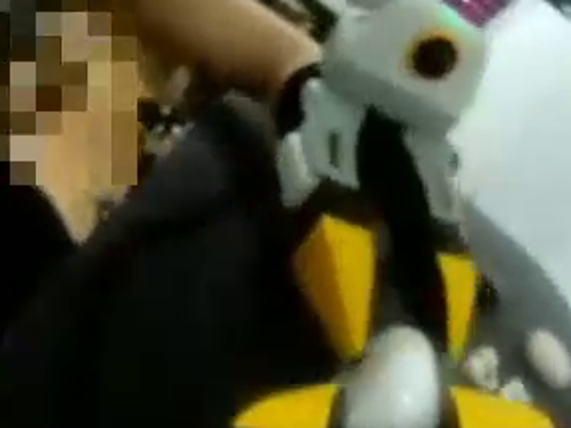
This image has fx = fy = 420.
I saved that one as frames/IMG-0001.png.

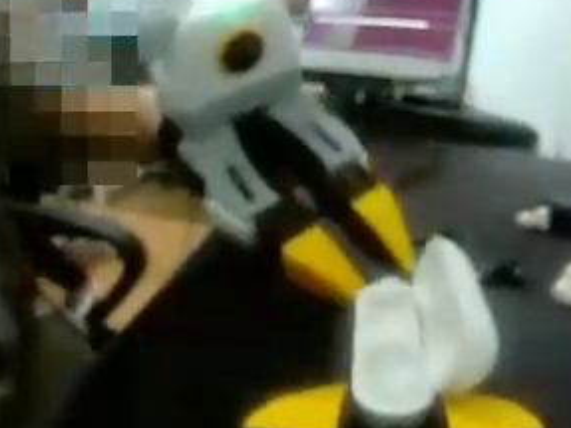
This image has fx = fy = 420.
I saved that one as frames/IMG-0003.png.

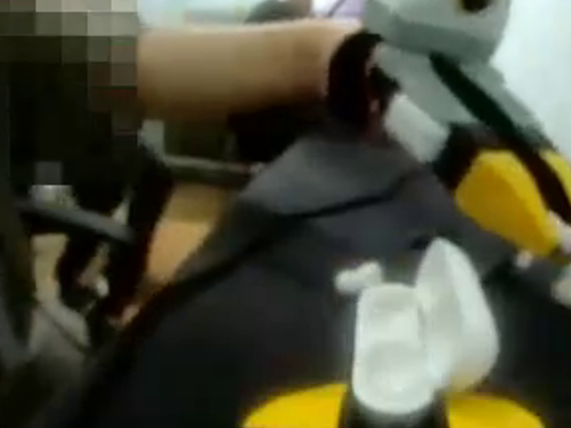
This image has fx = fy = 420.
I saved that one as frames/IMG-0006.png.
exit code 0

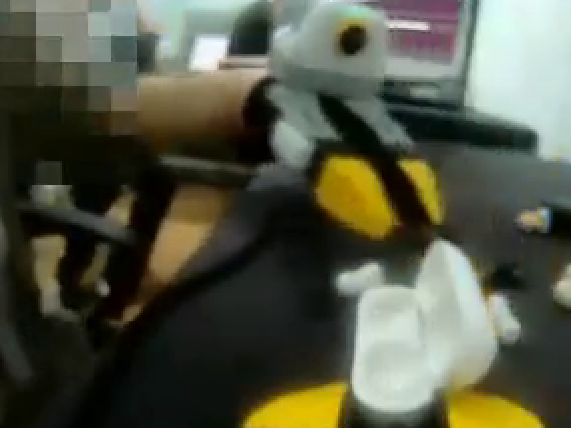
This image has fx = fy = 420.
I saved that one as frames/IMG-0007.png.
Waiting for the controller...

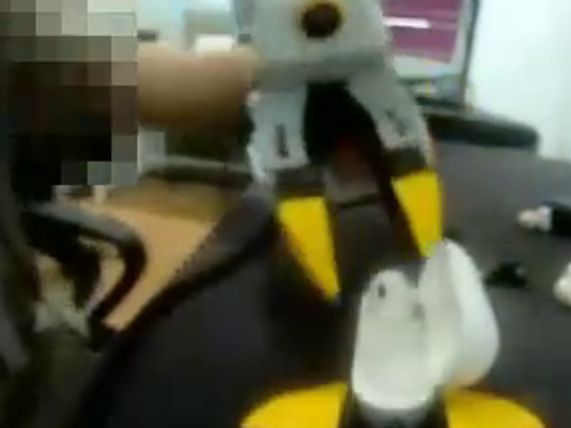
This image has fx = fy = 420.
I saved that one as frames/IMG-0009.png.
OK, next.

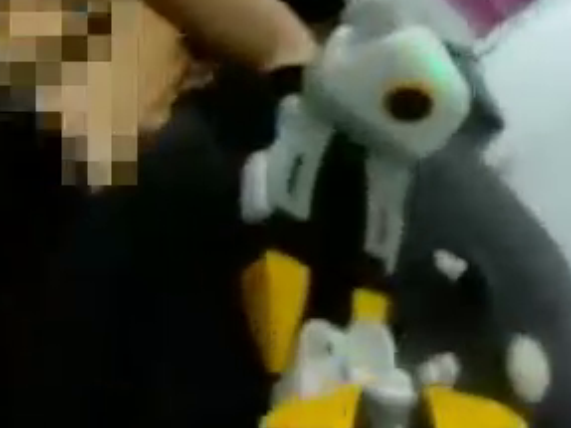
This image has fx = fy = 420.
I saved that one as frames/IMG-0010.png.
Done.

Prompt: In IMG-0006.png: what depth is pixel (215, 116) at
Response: ~33.9 centimeters

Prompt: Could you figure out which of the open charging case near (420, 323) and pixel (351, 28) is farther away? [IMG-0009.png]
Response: pixel (351, 28)

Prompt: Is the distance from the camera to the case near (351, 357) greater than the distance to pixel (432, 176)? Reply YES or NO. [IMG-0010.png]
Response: NO

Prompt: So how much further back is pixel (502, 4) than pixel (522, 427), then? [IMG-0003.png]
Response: ~157.4 centimeters

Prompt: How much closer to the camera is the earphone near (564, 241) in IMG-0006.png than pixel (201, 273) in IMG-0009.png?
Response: 6.8 centimeters

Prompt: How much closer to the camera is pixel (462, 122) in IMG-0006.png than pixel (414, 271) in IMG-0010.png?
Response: 14.0 centimeters

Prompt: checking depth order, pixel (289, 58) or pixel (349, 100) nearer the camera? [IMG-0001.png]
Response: pixel (349, 100)

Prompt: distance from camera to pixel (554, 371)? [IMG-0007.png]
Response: ~13.5 centimeters

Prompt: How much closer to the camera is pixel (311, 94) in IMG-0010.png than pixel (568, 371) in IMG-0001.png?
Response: 7.6 centimeters

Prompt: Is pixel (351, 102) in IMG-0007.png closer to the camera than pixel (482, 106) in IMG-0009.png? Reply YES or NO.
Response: YES

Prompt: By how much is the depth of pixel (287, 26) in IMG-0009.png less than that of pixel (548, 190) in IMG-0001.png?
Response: 74.4 centimeters

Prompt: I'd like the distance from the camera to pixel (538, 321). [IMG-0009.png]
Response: ~17.0 centimeters

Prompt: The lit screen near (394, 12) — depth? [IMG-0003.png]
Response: ~76.2 centimeters

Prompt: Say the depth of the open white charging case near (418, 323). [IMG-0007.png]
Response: ~11.7 centimeters

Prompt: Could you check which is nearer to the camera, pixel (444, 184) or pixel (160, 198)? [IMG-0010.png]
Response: pixel (160, 198)

